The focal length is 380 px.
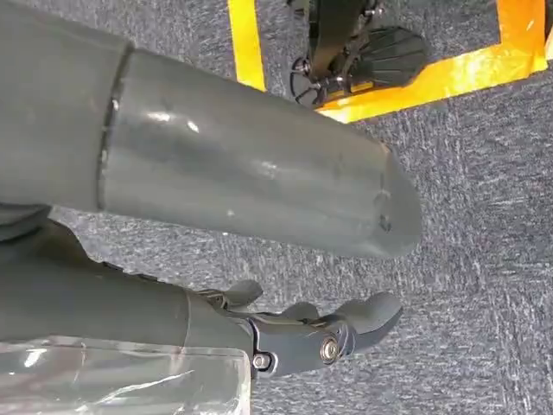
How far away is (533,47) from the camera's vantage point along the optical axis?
50.3cm

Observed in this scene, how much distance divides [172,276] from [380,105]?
0.55 metres

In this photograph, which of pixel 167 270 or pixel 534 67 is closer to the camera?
pixel 534 67

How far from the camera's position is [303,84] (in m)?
0.66

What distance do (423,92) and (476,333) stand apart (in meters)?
0.38

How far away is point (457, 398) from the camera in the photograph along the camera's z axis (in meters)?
0.55

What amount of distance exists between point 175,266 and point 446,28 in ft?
2.23

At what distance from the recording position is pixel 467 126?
547mm

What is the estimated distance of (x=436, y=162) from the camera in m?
0.57

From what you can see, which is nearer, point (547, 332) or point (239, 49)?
point (547, 332)

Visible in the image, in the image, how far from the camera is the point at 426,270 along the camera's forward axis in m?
0.58

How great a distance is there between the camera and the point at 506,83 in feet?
1.71

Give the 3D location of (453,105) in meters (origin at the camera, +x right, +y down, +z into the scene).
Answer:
(0.272, -0.158, 0.557)

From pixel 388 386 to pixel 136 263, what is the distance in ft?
1.96

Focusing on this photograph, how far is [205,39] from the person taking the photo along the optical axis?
792mm

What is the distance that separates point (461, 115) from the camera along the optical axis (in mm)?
551

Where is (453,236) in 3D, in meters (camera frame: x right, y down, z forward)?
(0.273, 0.045, 0.558)

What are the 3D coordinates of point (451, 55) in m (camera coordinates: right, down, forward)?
(0.270, -0.234, 0.556)

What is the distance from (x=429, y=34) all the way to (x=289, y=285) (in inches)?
19.19

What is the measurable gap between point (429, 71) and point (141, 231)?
679 mm
